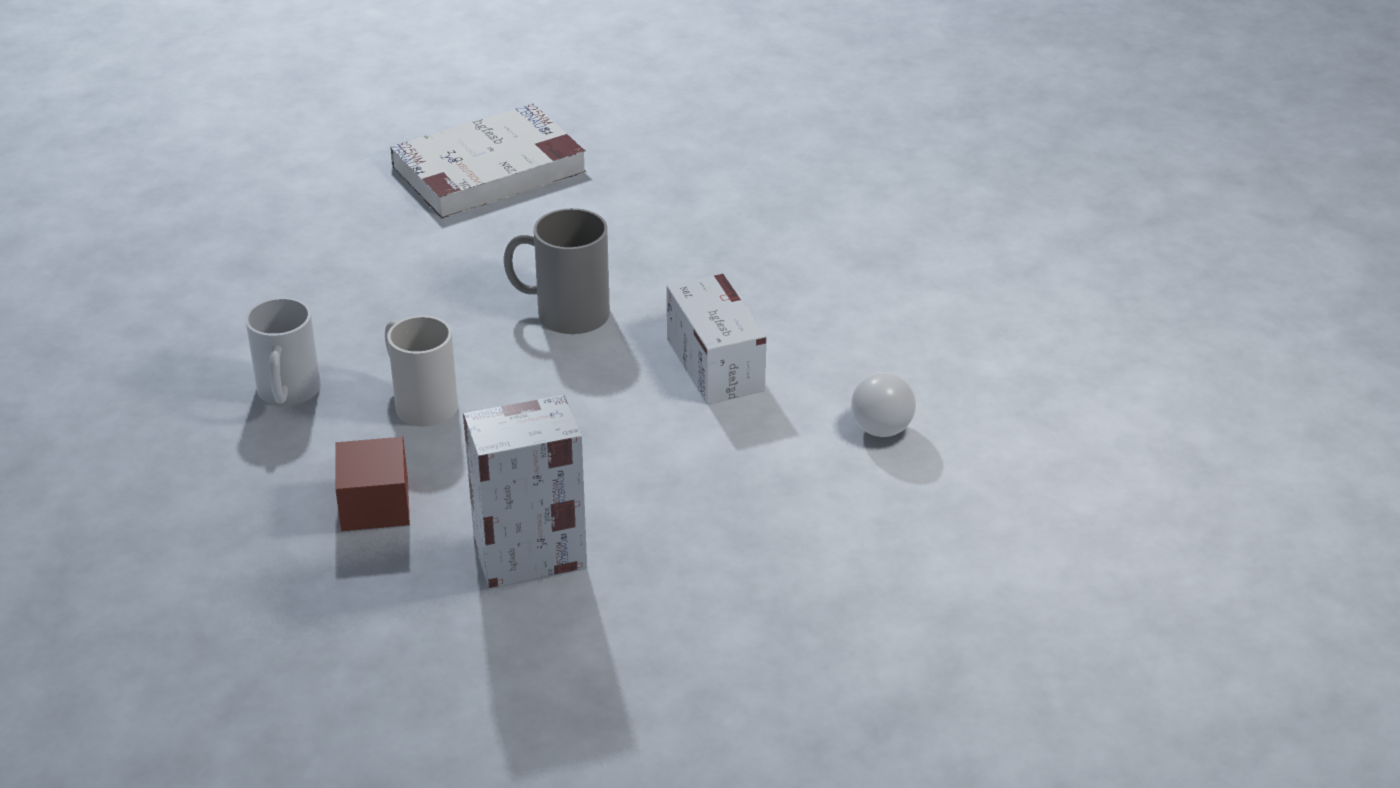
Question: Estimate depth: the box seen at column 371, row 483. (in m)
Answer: 1.94 m.

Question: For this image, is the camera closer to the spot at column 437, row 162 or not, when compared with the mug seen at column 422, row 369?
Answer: No.

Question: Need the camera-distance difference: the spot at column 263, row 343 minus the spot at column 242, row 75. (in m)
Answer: -0.60 m.

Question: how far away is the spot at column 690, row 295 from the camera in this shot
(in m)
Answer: 2.16 m.

